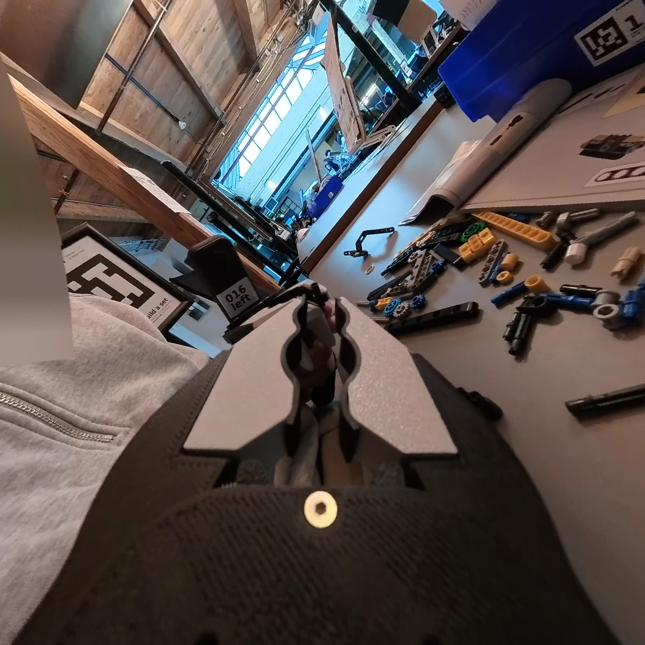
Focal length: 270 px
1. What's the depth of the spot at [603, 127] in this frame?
177 mm
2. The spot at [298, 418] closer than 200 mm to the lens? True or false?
true
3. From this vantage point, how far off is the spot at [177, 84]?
3857 mm
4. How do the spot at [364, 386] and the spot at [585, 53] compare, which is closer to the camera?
the spot at [364, 386]
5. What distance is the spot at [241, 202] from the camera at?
1626 mm
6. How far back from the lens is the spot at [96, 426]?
207 mm
